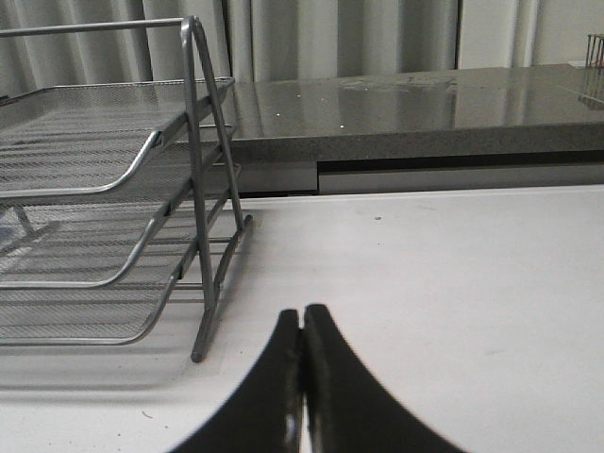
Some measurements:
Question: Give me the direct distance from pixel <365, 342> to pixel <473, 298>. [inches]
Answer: 4.8in

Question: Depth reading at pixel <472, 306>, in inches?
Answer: 17.2in

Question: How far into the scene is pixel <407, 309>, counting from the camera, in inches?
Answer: 17.2in

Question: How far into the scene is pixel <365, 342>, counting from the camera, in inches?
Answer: 15.7in

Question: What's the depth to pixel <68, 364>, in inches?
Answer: 15.6in

